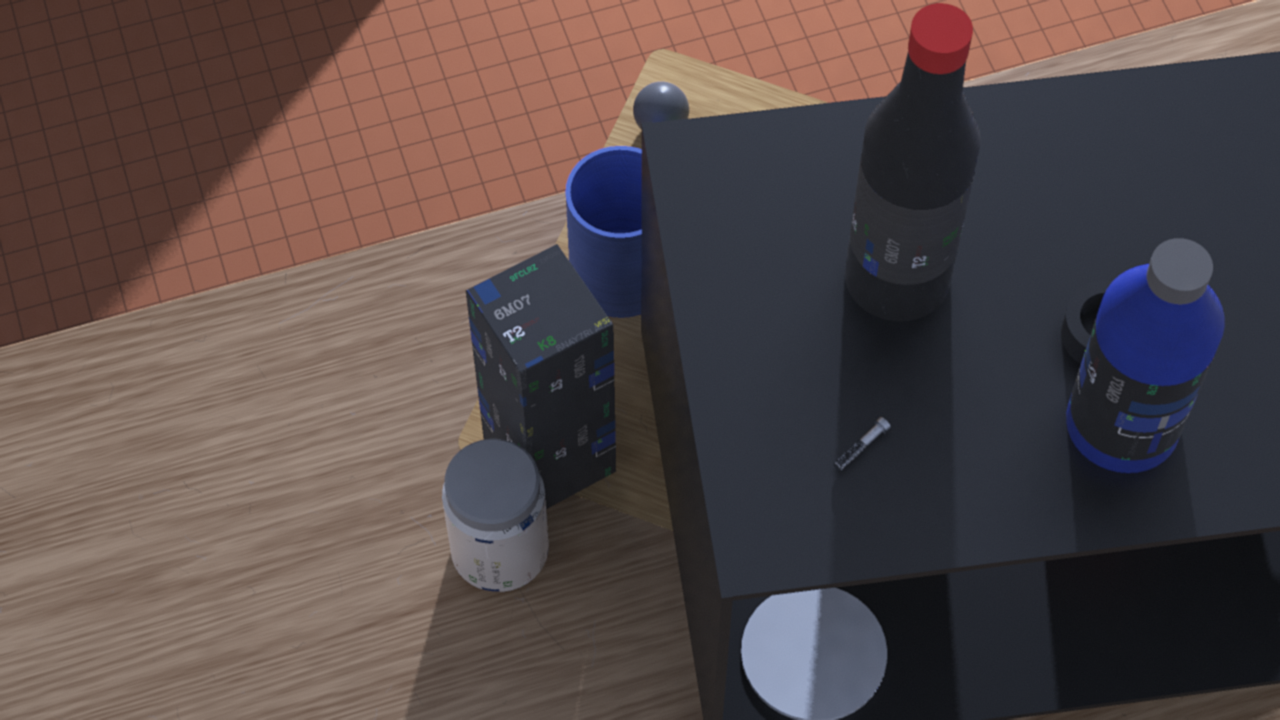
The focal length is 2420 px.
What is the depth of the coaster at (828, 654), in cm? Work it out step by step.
Actual span ≈ 9.0 cm
Opposite edges: (743, 665), (885, 647)
Span in pixels = √((885 − 743)² + (665 − 647)²) = 143 px
Distance from the camera = focal length × actual span / span in pixels = 2420 × 9.0 / 143 = 152.3 cm
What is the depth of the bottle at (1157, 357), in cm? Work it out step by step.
Actual span ≈ 6.0 cm
Opposite edges: (1092, 332), (1204, 376)
Span in pixels = √((1204 − 1092)² + (376 − 332)²) = 120 px
Distance from the camera = focal length × actual span / span in pixels = 2420 × 6.0 / 120 = 121.0 cm
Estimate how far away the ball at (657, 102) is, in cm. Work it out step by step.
Actual span ≈ 3.8 cm
Opposite edges: (633, 109), (685, 96)
Span in pixels = √((685 − 633)² + (109 − 96)²) = 54 px
Distance from the camera = focal length × actual span / span in pixels = 2420 × 3.8 / 54 = 170.3 cm
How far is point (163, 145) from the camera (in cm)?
256.1
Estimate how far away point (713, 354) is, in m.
1.349
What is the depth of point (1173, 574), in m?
1.546
